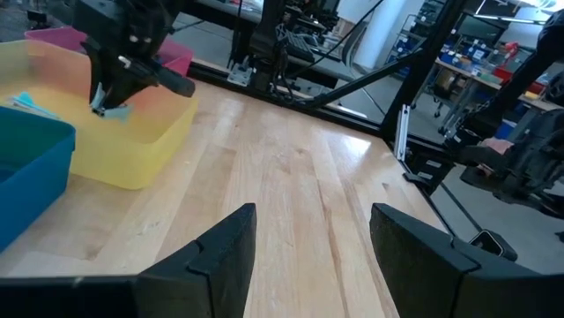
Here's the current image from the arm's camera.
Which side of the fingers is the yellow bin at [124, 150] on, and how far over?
17.6 centimetres left.

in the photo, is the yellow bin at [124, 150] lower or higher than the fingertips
Higher.

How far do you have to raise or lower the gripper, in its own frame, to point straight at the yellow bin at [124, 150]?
3.3 centimetres down.

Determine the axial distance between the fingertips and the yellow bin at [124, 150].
18.3 centimetres.

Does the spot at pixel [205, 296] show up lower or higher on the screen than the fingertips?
Lower.

